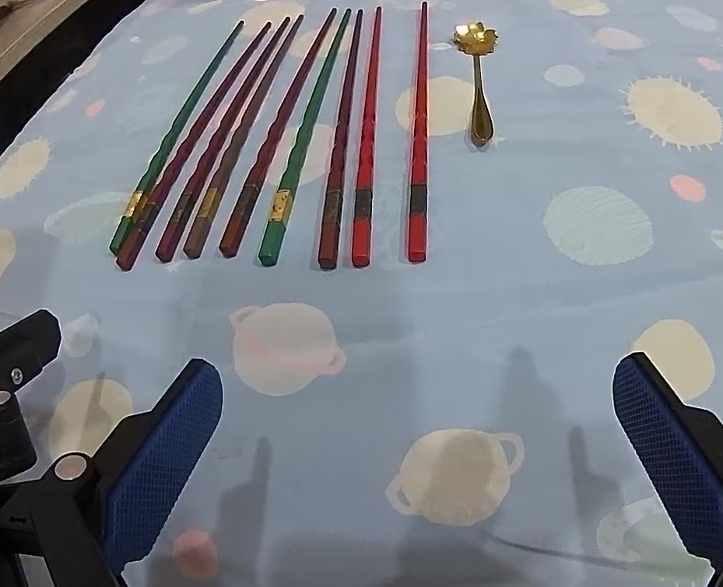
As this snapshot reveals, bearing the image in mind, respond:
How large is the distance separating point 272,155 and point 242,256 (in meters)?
0.064

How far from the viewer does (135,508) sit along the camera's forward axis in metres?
0.074

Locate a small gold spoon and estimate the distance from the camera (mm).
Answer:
[478, 81], 256 mm

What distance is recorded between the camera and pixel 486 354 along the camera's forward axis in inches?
6.66

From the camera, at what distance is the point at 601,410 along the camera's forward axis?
0.488ft

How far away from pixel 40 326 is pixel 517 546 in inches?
6.93

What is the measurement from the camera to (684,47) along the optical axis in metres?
0.253

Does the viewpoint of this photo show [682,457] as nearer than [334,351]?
Yes

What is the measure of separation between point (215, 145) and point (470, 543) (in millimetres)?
234

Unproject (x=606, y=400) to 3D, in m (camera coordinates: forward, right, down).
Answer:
(0.150, 0.084, 0.040)

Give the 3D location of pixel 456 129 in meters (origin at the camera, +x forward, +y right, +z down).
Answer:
(0.236, 0.048, -0.085)

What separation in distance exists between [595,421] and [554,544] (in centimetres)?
4.5

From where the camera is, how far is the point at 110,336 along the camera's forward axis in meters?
0.202

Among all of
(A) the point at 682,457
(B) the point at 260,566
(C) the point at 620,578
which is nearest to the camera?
(A) the point at 682,457

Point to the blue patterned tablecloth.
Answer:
[573,330]

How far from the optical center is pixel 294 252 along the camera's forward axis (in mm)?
210

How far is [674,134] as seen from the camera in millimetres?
209

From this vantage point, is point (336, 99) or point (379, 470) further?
point (336, 99)

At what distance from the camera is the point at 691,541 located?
0.065 m
